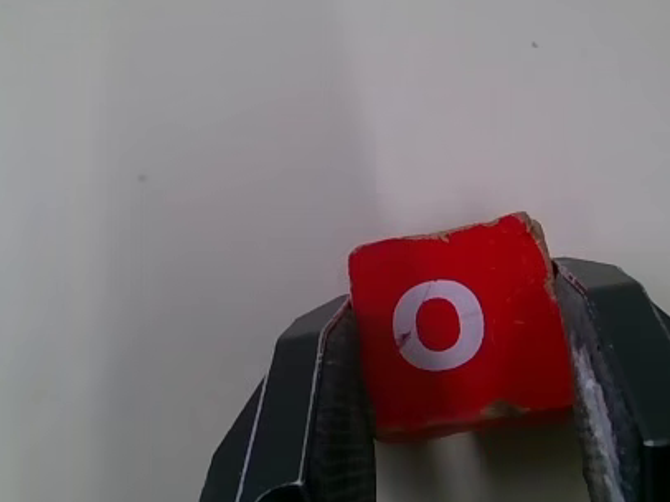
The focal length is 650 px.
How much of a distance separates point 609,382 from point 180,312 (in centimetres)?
7.7

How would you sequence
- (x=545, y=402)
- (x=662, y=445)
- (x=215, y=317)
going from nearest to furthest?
(x=662, y=445) < (x=545, y=402) < (x=215, y=317)

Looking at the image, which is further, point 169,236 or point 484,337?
point 169,236

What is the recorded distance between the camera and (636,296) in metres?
0.08

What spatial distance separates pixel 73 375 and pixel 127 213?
0.108ft

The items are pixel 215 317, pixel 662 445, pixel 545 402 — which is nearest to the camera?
pixel 662 445

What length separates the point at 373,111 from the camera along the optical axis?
12.8 cm

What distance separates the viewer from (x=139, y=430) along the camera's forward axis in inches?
4.42

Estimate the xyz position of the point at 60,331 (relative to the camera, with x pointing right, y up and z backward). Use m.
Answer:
(-0.051, -0.015, -0.123)

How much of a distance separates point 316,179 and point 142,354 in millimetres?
45

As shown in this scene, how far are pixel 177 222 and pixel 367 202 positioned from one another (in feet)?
0.12

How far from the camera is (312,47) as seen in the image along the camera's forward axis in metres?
0.14

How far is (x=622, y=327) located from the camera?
2.82 inches

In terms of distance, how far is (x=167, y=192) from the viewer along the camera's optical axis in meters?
0.13

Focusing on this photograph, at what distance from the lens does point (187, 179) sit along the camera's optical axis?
132 millimetres

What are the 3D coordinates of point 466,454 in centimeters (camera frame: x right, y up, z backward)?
(2.0, -3.1, -9.7)

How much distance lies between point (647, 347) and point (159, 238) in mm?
91

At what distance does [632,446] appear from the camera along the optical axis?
0.208ft

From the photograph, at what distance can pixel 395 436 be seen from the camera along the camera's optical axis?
9.9cm

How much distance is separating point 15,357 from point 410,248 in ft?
0.25

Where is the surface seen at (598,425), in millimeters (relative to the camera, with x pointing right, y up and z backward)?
(31, -20, -74)

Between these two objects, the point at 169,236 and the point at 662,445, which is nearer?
the point at 662,445

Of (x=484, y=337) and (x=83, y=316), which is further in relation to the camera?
(x=83, y=316)
